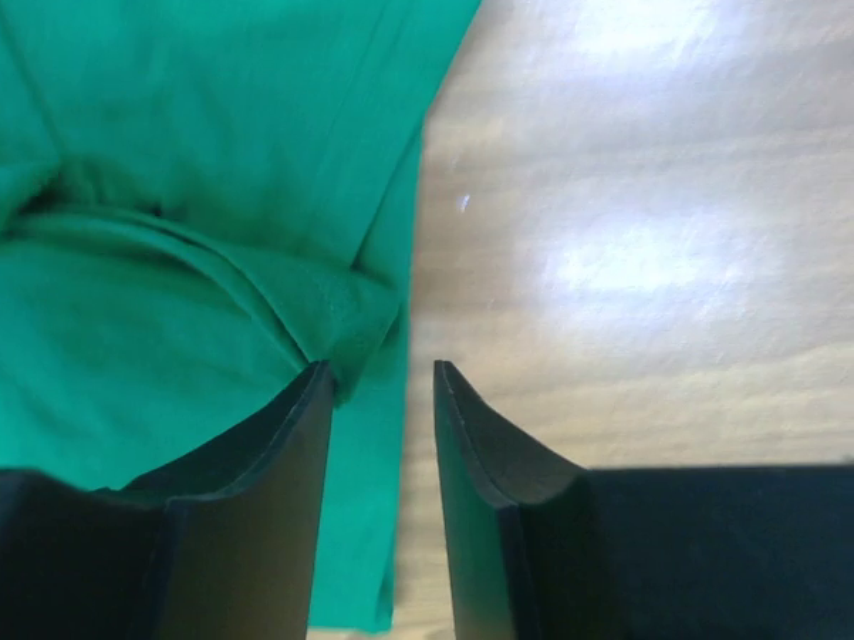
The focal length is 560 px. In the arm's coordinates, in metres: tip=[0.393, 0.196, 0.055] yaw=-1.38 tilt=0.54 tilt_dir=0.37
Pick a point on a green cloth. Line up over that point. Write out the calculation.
Green cloth: at (182, 135)
Going straight down, the gripper lands at: (390, 340)
Error right in the picture ~ -0.061 m
Error up in the picture ~ 0.060 m
Picture right, in the arm's axes = (cos(yaw), sin(yaw)) = (cos(-1.38), sin(-1.38)) = (0.190, -0.982)
Picture up, in the arm's axes = (-sin(yaw), cos(yaw)) = (0.982, 0.190)
Move = error right * picture right + error up * picture up = -0.061 * (0.190, -0.982) + 0.060 * (0.982, 0.190) = (0.047, 0.071) m
New position = tip + move = (0.393, 0.196) + (0.047, 0.071) = (0.440, 0.267) m
Length of the move = sqrt(0.047**2 + 0.071**2) = 0.085 m
Lined up before the move (within 0.02 m)? 0.085 >= 0.02, so no
